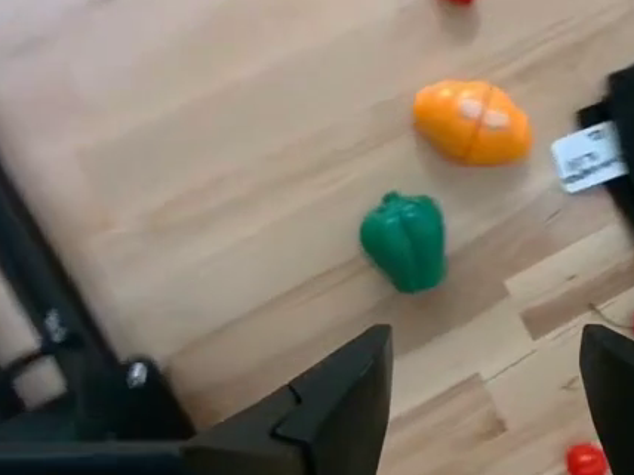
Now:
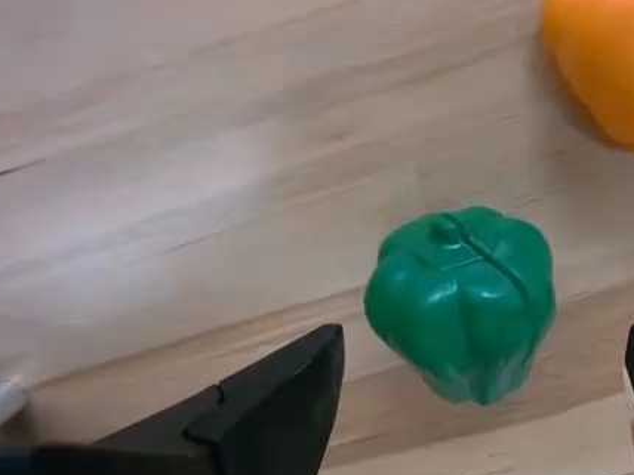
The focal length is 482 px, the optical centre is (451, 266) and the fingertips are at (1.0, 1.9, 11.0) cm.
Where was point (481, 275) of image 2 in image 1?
[408, 208]
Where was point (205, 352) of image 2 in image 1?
[283, 307]
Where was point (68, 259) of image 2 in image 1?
[207, 265]
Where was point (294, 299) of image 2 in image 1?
[330, 264]
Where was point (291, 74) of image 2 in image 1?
[312, 159]
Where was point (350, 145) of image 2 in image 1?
[343, 183]
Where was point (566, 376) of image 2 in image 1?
[474, 292]
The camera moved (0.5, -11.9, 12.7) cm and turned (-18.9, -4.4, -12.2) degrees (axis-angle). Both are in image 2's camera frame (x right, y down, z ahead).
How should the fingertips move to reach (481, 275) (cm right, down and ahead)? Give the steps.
Match in image 1: (408, 208)
Lens distortion: small
Corrected for the turn = (408, 208) rotated by (18.9, 4.4, 12.2) degrees = (475, 30)
Disparity in y = 30 - 275 = -245 px
Pixels from centre = 30 - 266 = -236 px
Depth = (focal length * move down - pixels from centre * move ahead) / disparity = (482 * (-11.9) - (-236) * 12.7) / (-245) = (-5735.8 - (-2997.2)) / (-245) = -2738.6 / (-245) = 11.2 cm
Right of the camera = (x - centre x) * depth / focal length = (481 - 451) * 11.2 / 482 = 0.7 cm
Down from the camera = (y - centre y) * depth / focal length = (275 - 266) * 11.2 / 482 = 0.2 cm
Offset = (right, down, depth) - fingertips = (0.7, 0.2, 11.2) - (1.0, 1.9, 11.0) = (-0.3, -1.7, 0.2) cm
Between the fingers? maybe
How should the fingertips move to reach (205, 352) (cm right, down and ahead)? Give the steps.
Match in image 1: (283, 307)
Lens distortion: small
Corrected for the turn = (283, 307) rotated by (18.9, 4.4, 12.2) degrees = (330, 114)
Disparity in y = 114 - 352 = -238 px
Pixels from centre = 114 - 266 = -152 px
Depth = (focal length * move down - pixels from centre * move ahead) / disparity = (482 * (-11.9) - (-152) * 12.7) / (-238) = (-5735.8 - (-1930.4)) / (-238) = -3805.4 / (-238) = 16.0 cm
Right of the camera = (x - centre x) * depth / focal length = (205 - 451) * 16.0 / 482 = -8.2 cm
Down from the camera = (y - centre y) * depth / focal length = (352 - 266) * 16.0 / 482 = 2.9 cm
Offset = (right, down, depth) - fingertips = (-8.2, 2.9, 16.0) - (1.0, 1.9, 11.0) = (-9.2, 1.0, 5.0) cm
Between the fingers? no
